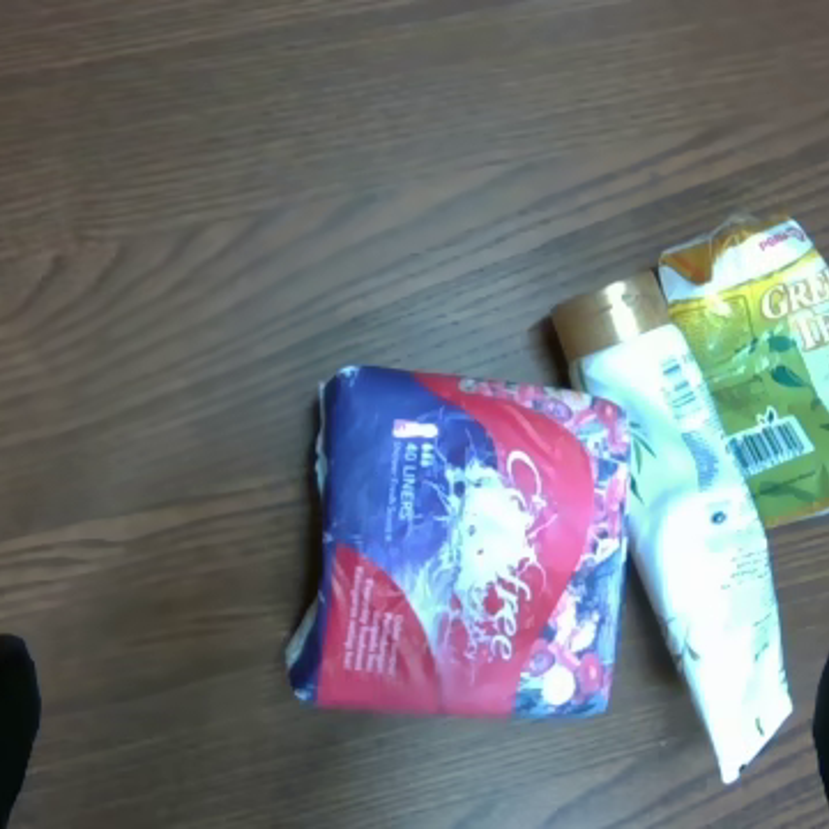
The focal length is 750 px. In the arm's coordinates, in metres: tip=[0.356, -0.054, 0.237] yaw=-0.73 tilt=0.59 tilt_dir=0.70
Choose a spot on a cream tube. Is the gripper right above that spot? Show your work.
Cream tube: pixel (694, 526)
Spot straight below the gripper: (363, 571)
Error right in the picture ≈ 0.139 m
Error up in the picture ≈ 0.017 m
Picture right, in the arm's axes = (cos(yaw), sin(yaw)) = (cos(-0.73), sin(-0.73)) = (0.745, -0.667)
Picture up, in the arm's axes = (-sin(yaw), cos(yaw)) = (0.667, 0.745)
Move = error right · picture right + error up · picture up = 0.139 · (0.745, -0.667) + 0.017 · (0.667, 0.745) = (0.115, -0.080) m
New position = tip + move = (0.356, -0.054) + (0.115, -0.080) = (0.471, -0.134) m
Distance to move = √(0.115² + (-0.080)²) = 0.140 m
Lined up (within 0.02 m)? 0.140 ≥ 0.02, so no
